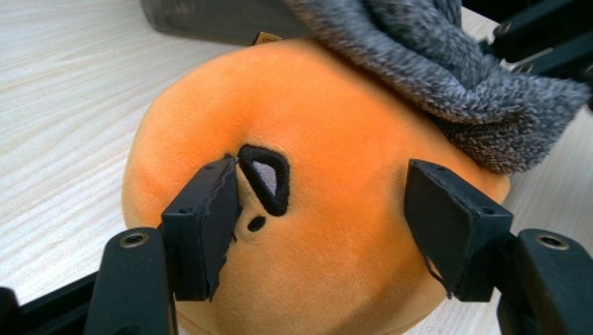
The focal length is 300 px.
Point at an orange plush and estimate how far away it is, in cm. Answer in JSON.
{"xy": [323, 275], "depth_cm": 9.5}
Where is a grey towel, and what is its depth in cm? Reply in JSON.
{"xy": [502, 112], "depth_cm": 11.2}
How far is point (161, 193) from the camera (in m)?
0.097
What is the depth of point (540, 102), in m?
0.109
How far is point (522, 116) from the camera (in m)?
0.112
